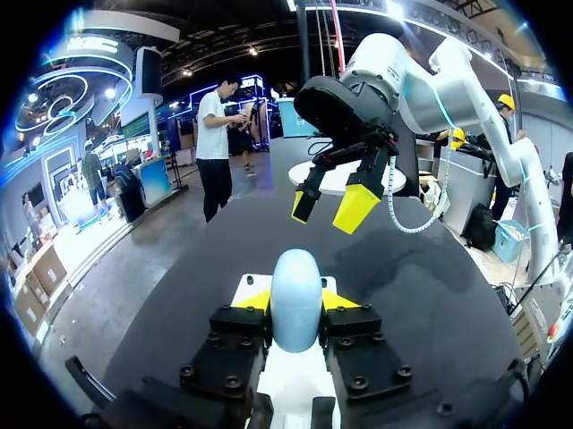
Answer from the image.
> What depth would a depth sensor at the camera report for the spot at (275,246)? (Unit: centimetres) Just the number.
39.9
> What depth would a depth sensor at the camera report for the spot at (430,148)? (Unit: centimetres) Just the number.
192.8
> What depth would a depth sensor at the camera report for the spot at (295,332)? (Unit: centimetres) Just the number.
7.8
> What depth would a depth sensor at the camera report for the spot at (264,224)? (Unit: centimetres) Just the number.
48.5
